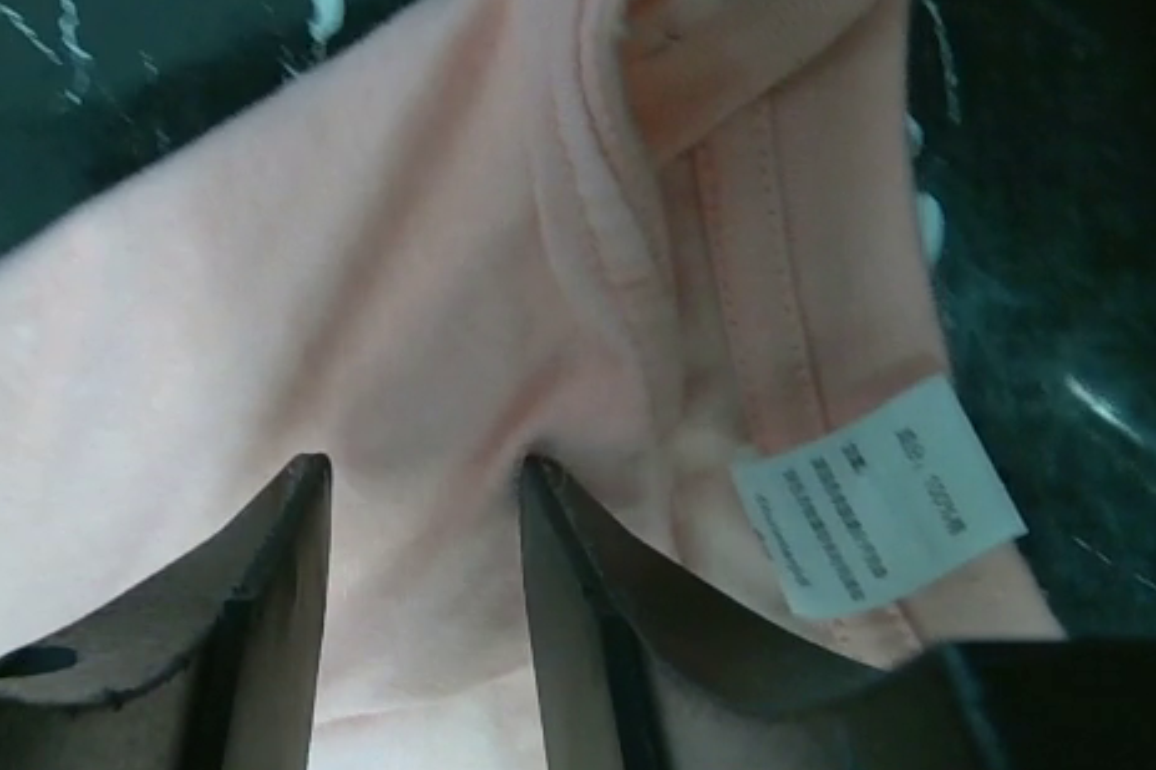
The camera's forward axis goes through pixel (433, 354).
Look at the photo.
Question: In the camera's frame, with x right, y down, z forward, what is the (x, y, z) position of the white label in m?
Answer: 0.063, 0.021, 0.137

